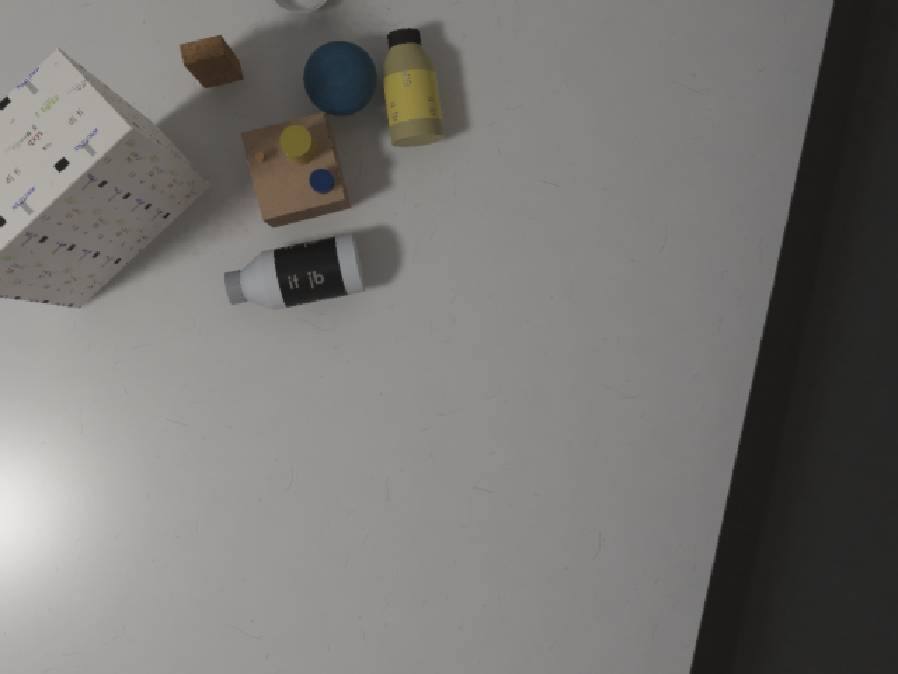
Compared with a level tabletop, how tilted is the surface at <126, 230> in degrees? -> Around 90 deg.
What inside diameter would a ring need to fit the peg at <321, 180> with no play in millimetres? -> Around 20mm.
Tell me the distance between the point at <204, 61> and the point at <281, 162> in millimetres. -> Around 107mm.
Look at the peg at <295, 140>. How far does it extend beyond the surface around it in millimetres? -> Around 39mm.
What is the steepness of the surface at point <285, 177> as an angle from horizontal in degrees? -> Around 0 deg.
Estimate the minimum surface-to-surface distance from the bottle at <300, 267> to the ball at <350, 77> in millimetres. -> Around 106mm.
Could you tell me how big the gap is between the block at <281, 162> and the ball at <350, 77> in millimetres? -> Around 4mm.
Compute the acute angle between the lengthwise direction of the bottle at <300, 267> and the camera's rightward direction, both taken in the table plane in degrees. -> Around 12 deg.
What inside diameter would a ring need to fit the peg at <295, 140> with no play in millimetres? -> Around 27mm.
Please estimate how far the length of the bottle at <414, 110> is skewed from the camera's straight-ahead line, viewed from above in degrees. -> Around 5 deg.
